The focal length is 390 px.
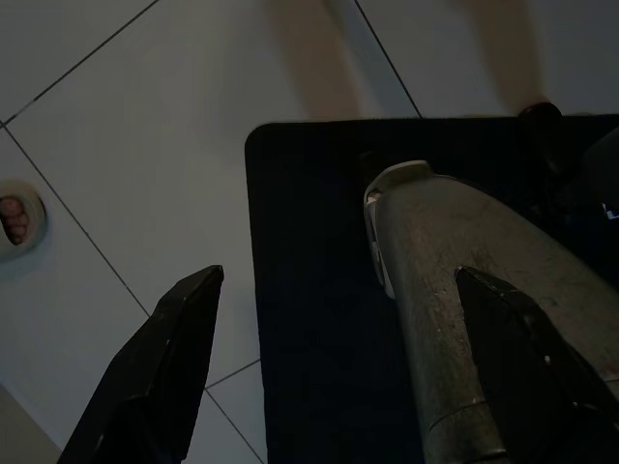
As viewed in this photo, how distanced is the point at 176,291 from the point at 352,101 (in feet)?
1.821

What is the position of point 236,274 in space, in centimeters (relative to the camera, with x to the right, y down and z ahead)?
(-12.1, 6.9, 64.1)

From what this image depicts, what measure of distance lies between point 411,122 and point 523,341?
562 millimetres

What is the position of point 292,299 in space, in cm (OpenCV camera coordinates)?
(-2.8, 11.0, 64.2)

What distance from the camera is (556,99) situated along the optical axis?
1.922ft

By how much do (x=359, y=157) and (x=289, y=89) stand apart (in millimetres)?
150

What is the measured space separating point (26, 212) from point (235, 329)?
38.1 centimetres

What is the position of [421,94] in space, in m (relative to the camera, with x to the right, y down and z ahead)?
(0.171, -0.212, 0.589)

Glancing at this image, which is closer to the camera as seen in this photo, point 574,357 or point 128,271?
point 574,357

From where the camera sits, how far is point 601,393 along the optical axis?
66 mm

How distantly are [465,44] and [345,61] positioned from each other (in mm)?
183

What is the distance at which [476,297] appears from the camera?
10.0cm

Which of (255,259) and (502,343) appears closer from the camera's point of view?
(502,343)

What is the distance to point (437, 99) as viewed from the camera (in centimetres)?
59.0

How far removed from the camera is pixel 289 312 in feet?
2.118

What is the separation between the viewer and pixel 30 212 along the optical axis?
60.8cm

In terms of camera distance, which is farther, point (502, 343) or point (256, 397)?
point (256, 397)

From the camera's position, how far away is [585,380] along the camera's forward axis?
0.223 feet

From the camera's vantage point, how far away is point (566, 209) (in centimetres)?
58.6

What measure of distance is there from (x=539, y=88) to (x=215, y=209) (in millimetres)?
536

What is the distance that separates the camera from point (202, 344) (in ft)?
0.308
